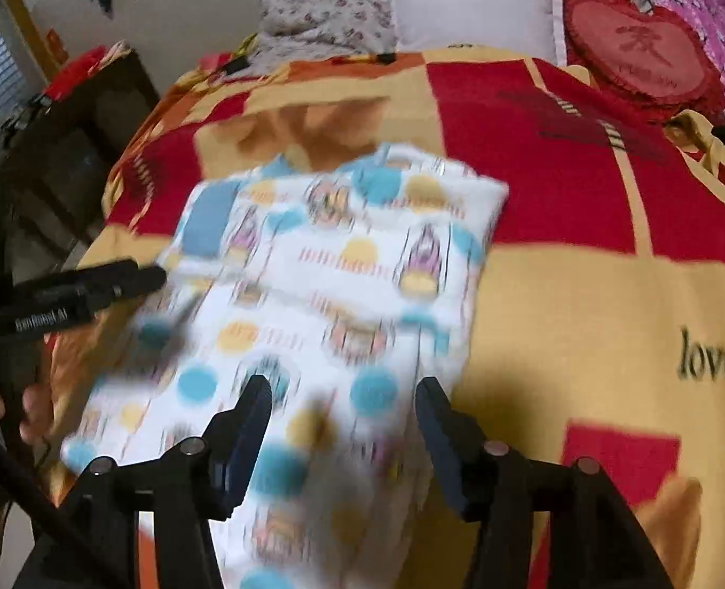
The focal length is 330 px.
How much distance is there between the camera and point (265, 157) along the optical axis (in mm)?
264

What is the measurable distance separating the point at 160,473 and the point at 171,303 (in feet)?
0.66

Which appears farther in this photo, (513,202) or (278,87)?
(278,87)

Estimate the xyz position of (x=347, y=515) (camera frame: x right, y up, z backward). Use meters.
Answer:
(-0.005, -0.101, -0.125)

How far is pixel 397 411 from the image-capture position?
0.15m

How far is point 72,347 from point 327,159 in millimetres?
326

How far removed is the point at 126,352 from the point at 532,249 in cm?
29.5

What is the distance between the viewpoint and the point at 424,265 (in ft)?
0.57

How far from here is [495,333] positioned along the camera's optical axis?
0.17 meters

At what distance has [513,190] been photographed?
183 mm

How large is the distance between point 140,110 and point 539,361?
2.02 metres

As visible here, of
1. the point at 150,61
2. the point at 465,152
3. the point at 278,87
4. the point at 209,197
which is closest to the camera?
the point at 465,152

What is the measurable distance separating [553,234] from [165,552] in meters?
0.22

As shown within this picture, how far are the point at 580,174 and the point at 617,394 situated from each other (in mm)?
133

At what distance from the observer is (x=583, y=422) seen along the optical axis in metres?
0.13

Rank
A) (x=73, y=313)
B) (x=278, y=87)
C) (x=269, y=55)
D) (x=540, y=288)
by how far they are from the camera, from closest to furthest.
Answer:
(x=73, y=313) → (x=540, y=288) → (x=278, y=87) → (x=269, y=55)

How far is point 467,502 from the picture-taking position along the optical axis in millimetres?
65

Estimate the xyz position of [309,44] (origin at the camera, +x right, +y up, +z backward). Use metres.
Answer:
(-0.125, 0.653, -0.666)

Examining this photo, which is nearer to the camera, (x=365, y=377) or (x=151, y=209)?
(x=365, y=377)

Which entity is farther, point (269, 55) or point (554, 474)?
point (269, 55)

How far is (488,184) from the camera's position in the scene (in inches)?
6.76

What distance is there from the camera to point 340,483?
0.447 ft

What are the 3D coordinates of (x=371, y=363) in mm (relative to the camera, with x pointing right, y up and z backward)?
(5, -36, -169)
